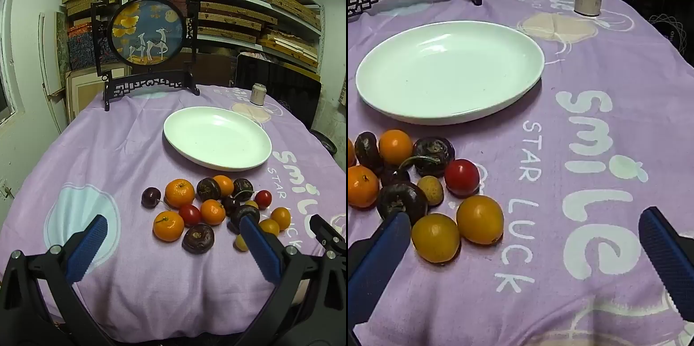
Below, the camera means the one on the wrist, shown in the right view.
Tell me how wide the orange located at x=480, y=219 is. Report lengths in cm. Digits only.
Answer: 3.5
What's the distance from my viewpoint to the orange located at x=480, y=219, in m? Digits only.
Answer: 0.188
